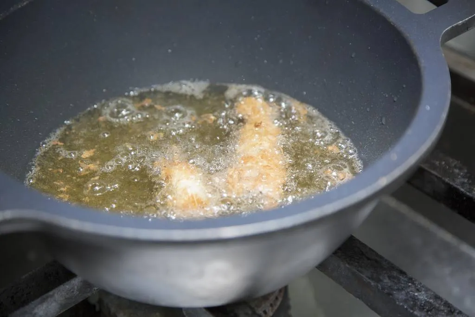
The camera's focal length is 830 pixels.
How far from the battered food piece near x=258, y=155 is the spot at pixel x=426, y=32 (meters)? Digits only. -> 0.143
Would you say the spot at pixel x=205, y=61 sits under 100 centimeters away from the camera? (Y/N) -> Y
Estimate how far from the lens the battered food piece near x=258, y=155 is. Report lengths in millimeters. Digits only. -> 567
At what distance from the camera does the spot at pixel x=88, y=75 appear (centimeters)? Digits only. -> 60.3
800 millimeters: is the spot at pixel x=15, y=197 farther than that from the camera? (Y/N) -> N
